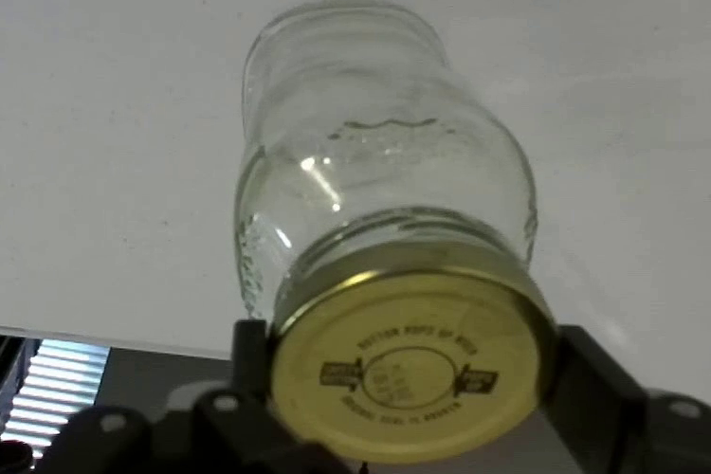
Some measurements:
### Ignore everything else; how wide is the round cap in inches? Digits only.
2.4

